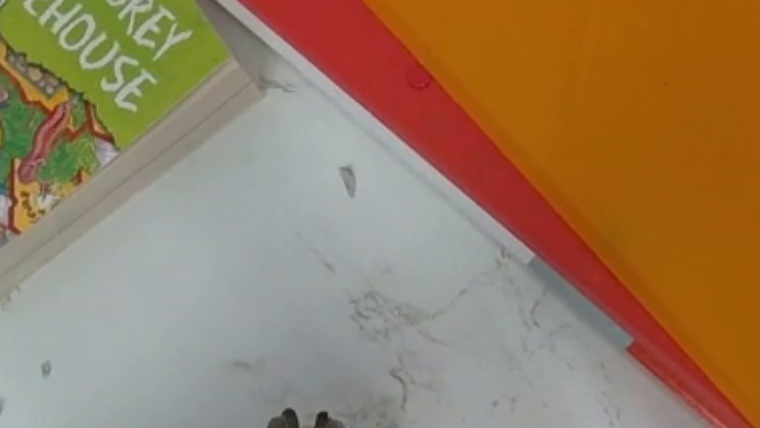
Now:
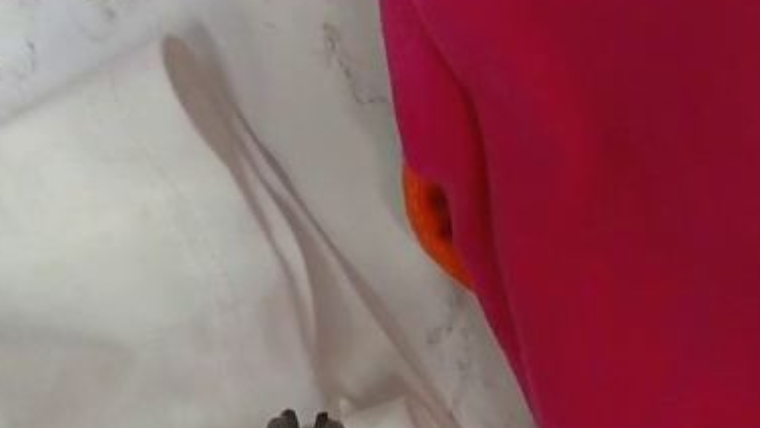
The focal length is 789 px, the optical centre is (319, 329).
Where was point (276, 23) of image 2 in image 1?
out of view
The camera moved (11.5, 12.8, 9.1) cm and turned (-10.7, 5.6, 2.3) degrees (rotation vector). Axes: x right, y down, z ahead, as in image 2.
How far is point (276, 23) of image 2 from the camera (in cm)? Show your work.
Same point in image 1: out of view, so can't triangulate
Depth: about 19.0 cm
